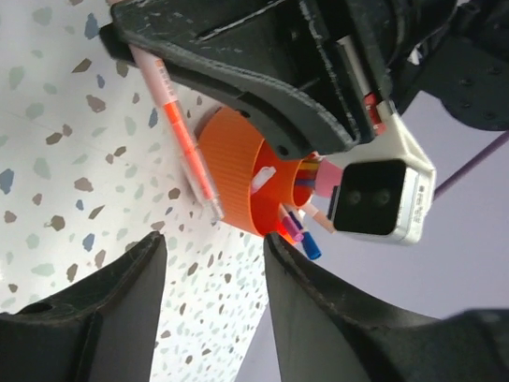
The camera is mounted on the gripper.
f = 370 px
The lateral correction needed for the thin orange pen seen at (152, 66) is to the left.
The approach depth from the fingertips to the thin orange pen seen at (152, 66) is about 0.06 metres.
